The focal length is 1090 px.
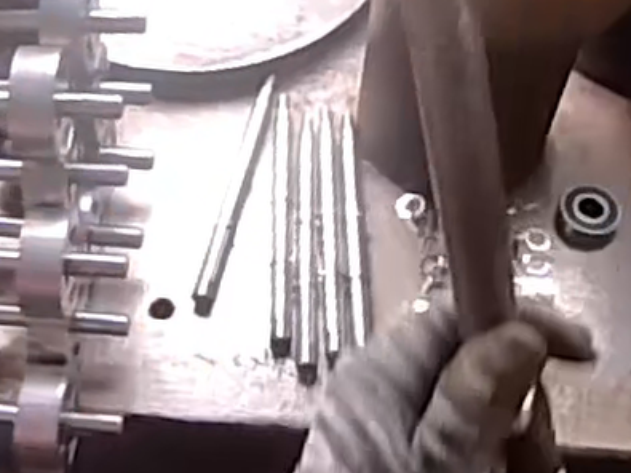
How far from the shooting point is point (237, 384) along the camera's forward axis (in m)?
0.574

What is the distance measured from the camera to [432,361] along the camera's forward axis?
0.381m

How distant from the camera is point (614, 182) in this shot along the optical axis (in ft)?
2.150

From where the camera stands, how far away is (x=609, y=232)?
24.79 inches

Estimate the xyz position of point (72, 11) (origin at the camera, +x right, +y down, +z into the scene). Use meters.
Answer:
(-0.115, -0.106, 0.509)

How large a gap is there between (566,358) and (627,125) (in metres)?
0.322

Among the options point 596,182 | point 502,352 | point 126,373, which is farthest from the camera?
point 596,182

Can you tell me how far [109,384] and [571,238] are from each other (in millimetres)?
272

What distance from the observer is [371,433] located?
0.370 m

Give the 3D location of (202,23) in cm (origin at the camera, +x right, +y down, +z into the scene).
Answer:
(-7.1, -13.4, 68.3)

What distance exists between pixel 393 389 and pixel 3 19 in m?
0.289

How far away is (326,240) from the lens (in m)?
0.610

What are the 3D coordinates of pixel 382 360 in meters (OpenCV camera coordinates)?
(0.023, 0.043, 0.383)

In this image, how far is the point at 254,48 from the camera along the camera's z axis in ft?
2.207

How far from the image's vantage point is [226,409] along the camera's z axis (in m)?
0.565

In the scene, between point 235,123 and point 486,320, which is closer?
point 486,320

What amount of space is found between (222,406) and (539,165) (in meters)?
0.237

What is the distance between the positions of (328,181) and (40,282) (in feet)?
0.656

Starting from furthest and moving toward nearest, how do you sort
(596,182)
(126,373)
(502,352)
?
(596,182)
(126,373)
(502,352)

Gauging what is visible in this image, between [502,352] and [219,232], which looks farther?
[219,232]

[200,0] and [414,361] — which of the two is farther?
[200,0]

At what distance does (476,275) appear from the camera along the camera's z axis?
14.32 inches

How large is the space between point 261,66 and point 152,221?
11.9 centimetres
